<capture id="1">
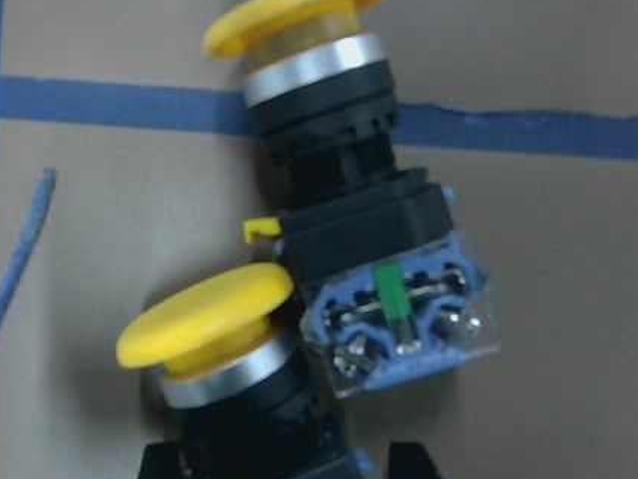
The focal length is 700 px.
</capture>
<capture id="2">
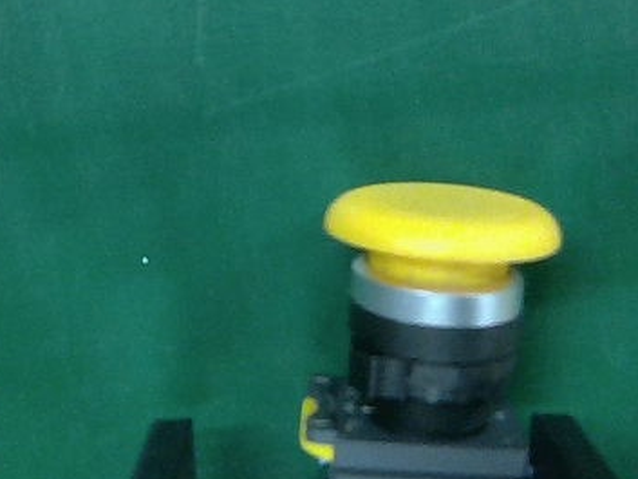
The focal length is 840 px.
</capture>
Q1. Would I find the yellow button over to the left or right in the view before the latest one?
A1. Left

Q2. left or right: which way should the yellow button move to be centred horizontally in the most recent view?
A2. Left

